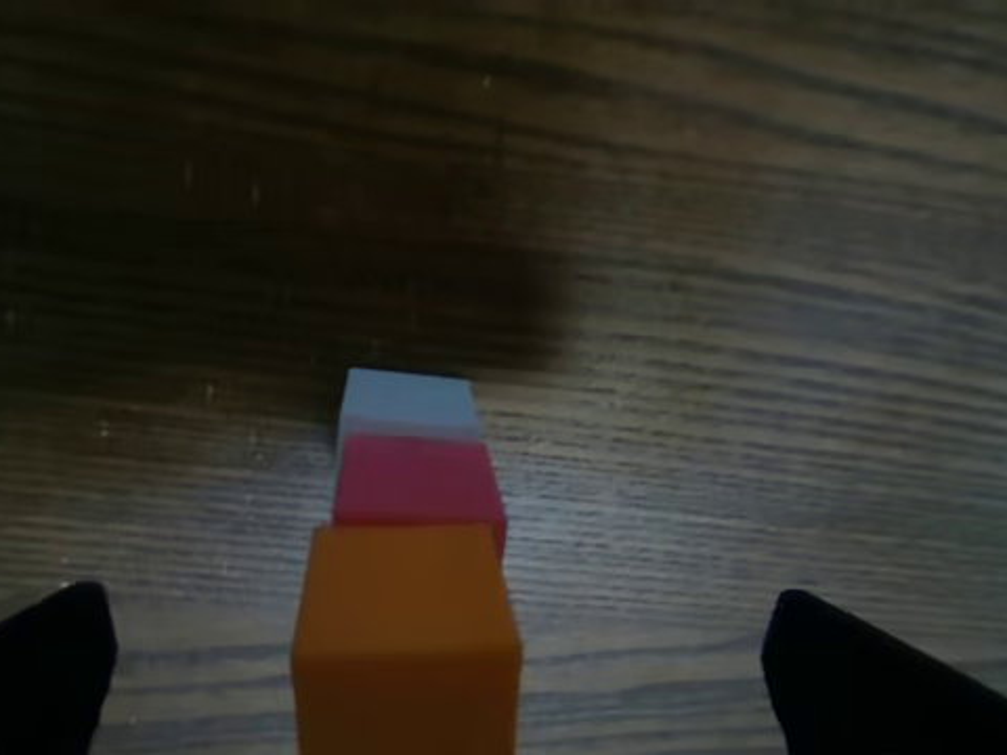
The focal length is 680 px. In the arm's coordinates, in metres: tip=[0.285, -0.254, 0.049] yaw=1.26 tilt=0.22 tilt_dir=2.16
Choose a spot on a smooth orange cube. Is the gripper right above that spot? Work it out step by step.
Smooth orange cube: at (405, 651)
Spot straight below the gripper: (431, 630)
Error right in the image ≈ -0.004 m
Error up in the image ≈ 0.009 m, ignoring height (the point only appears below the landing spot because of the viewpoint)
Image right, in the arm's axes = (cos(yaw), sin(yaw)) = (cos(1.26), sin(1.26)) = (0.306, 0.952)
Image up, in the arm's axes = (-sin(yaw), cos(yaw)) = (-0.952, 0.306)
Move = error right · image right + error up · image up = -0.004 · (0.306, 0.952) + 0.009 · (-0.952, 0.306) = (-0.010, -0.001) m
Goal = tip + move = (0.285, -0.254) + (-0.010, -0.001) = (0.275, -0.255) m
Distance to move = √((-0.010)² + (-0.001)²) = 0.010 m
Lined up (within 0.02 m)? 0.010 < 0.02, so yes
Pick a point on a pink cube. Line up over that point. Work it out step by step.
Pink cube: at (414, 481)
Spot straight below the gripper: (431, 630)
Error right in the image ≈ -0.001 m
Error up in the image ≈ 0.014 m
Image right, in the arm's axes = (cos(yaw), sin(yaw)) = (cos(1.26), sin(1.26)) = (0.306, 0.952)
Image up, in the arm's axes = (-sin(yaw), cos(yaw)) = (-0.952, 0.306)
Move = error right · image right + error up · image up = -0.001 · (0.306, 0.952) + 0.014 · (-0.952, 0.306) = (-0.014, 0.003) m
Goal = tip + move = (0.285, -0.254) + (-0.014, 0.003) = (0.271, -0.251) m
Distance to move = √((-0.014)² + 0.003²) = 0.014 m
Lined up already (within 0.02 m)? 0.014 < 0.02, so yes
